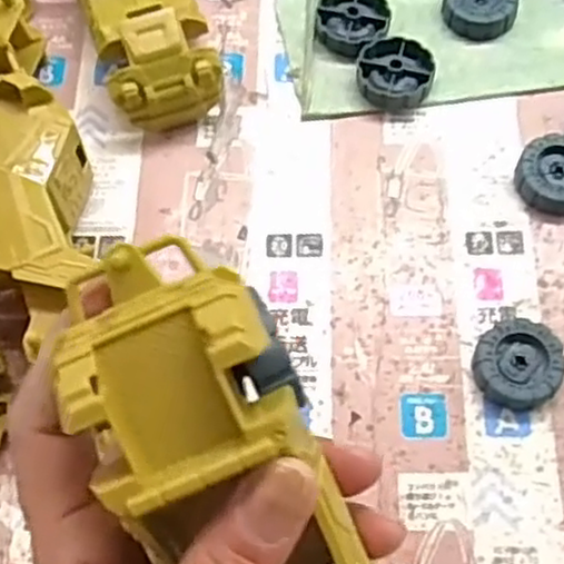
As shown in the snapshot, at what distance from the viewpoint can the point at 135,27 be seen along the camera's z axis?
1.285 ft

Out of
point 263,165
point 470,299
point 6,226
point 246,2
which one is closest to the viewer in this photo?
point 6,226

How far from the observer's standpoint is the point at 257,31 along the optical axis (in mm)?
445

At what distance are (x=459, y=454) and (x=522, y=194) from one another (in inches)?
5.20

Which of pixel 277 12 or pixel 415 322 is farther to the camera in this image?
pixel 277 12

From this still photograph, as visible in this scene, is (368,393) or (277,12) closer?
(368,393)

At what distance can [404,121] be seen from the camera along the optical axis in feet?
1.361

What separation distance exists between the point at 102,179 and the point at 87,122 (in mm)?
36

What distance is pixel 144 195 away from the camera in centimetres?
40.8

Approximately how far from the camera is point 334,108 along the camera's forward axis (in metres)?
0.416

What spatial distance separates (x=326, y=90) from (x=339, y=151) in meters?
0.036

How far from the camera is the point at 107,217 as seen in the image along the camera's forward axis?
40.2 cm

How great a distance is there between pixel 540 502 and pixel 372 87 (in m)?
0.216

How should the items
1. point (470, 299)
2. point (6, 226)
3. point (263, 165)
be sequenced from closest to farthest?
point (6, 226) → point (470, 299) → point (263, 165)

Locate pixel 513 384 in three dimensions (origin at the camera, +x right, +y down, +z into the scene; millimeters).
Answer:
(99, 44, 339)

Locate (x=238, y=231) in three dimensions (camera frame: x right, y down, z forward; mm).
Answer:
(-21, -24, 394)

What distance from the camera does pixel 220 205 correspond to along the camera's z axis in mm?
402

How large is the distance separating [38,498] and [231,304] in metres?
0.083

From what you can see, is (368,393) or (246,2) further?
(246,2)

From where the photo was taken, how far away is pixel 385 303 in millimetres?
373

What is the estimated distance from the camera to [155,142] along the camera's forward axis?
1.375 feet

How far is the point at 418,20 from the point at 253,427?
0.313 metres

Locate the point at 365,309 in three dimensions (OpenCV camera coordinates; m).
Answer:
(0.039, 0.013, 0.372)
